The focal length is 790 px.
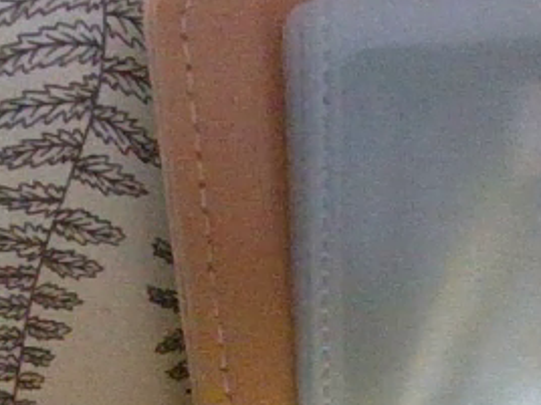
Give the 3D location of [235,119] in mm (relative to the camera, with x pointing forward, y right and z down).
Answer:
(83, -4, -9)

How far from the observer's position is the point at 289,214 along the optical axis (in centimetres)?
8.6

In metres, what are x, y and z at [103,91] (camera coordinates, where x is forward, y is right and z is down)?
(0.084, -0.018, -0.012)

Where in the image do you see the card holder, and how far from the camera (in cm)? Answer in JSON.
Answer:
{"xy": [212, 291], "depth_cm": 8.6}

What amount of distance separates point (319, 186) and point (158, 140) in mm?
18

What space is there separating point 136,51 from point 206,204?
1.8cm

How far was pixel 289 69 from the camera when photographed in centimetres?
8.2

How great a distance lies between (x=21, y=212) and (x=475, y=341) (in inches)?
2.14

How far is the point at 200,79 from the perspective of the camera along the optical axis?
82mm

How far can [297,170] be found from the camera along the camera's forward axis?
84 mm

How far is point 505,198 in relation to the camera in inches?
3.62

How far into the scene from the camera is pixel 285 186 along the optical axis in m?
0.085

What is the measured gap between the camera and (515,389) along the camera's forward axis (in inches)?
3.85

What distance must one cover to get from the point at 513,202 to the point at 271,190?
3.0 cm

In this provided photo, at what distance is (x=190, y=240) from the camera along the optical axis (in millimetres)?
84
